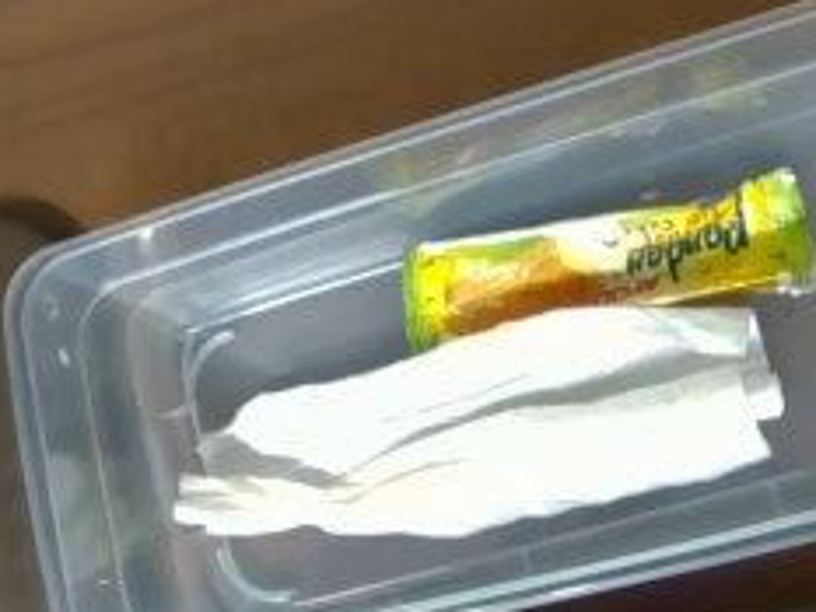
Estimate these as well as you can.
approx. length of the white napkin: 19.4 cm
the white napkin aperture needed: 6.0 cm
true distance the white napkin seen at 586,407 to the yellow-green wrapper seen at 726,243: 7.0 cm
